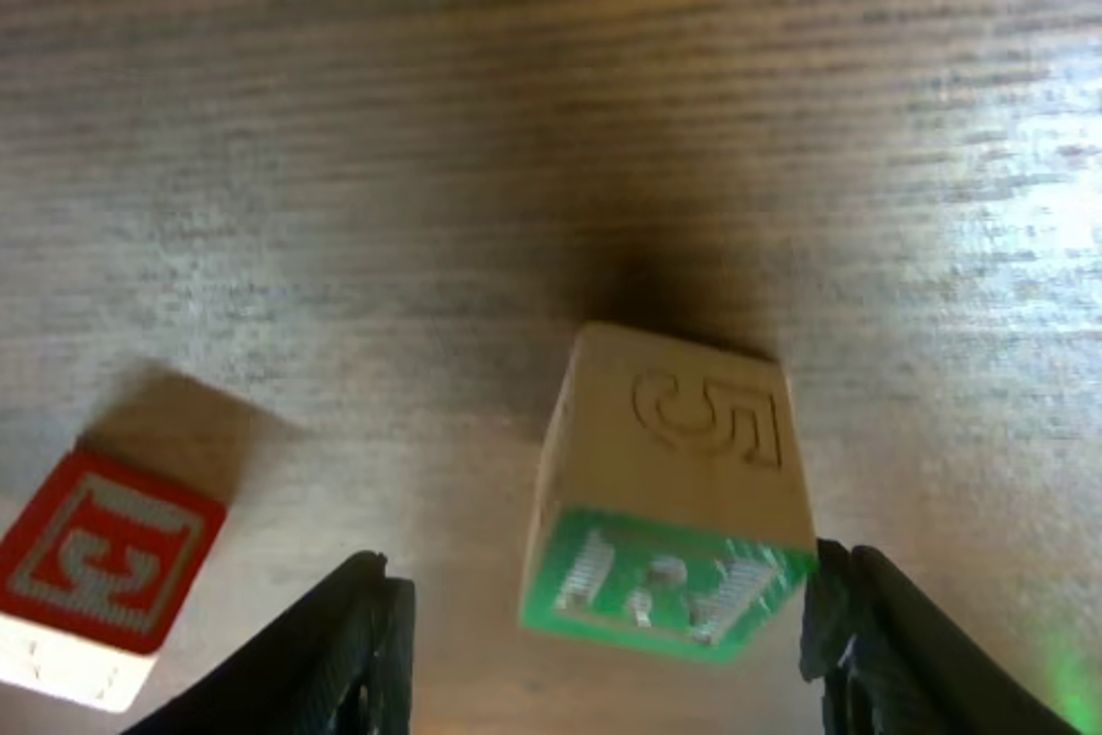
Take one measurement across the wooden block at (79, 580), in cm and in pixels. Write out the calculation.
Physical span ≈ 2.9 cm
Edges: (1, 542), (169, 625)
Span in pixels = √((169 − 1)² + (625 − 542)²) = 187 px
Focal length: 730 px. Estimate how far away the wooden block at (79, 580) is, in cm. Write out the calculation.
Distance = focal length × physical span / span in pixels = 730 × 2.9 / 187 = 11.3 cm
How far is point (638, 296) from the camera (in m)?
0.098
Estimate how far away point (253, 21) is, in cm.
7.8
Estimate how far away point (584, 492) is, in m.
0.081
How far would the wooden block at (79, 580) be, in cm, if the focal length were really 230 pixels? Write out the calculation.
Distance = focal length × physical span / span in pixels = 230 × 2.9 / 187 = 3.6 cm
